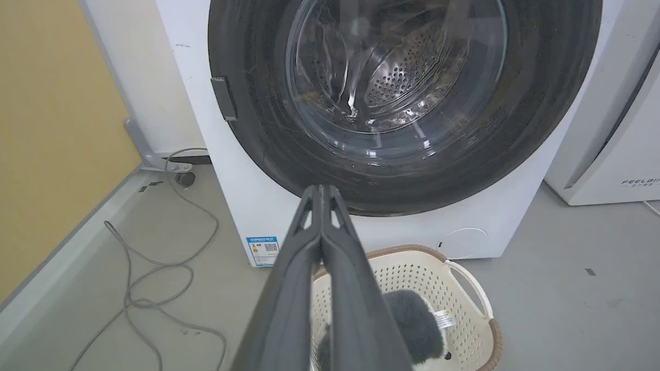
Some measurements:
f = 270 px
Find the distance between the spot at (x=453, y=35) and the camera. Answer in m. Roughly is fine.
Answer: 0.38 m
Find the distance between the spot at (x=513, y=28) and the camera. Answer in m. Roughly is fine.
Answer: 0.33 m
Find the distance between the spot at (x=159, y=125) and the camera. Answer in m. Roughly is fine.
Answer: 0.99 m
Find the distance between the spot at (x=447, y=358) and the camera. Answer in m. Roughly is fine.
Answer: 0.44 m
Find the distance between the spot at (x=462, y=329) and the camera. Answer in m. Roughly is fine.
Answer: 0.45 m
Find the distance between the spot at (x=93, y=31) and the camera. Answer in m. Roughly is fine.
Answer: 0.76 m
